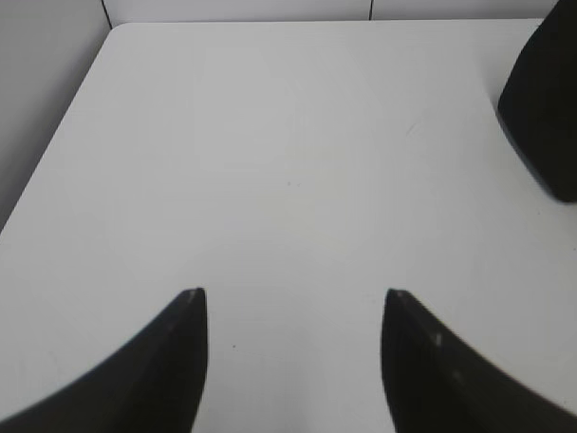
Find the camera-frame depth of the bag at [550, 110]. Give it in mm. 427 mm.
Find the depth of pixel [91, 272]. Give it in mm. 387 mm.
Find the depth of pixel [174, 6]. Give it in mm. 664 mm.
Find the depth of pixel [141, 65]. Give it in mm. 605 mm.
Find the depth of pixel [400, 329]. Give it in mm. 103 mm.
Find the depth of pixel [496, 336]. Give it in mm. 347 mm.
